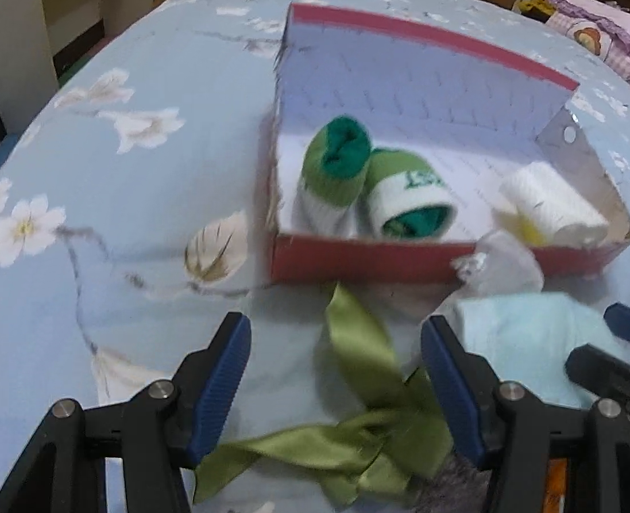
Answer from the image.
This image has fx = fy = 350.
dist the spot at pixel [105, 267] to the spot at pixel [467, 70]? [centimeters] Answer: 30.2 cm.
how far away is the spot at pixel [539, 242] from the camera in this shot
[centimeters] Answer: 18.7 cm.
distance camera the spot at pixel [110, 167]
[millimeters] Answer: 212 mm.
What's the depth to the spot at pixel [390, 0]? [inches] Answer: 25.8 in.
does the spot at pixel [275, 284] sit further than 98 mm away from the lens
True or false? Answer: True.
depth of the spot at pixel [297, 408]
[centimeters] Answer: 15.6 cm.
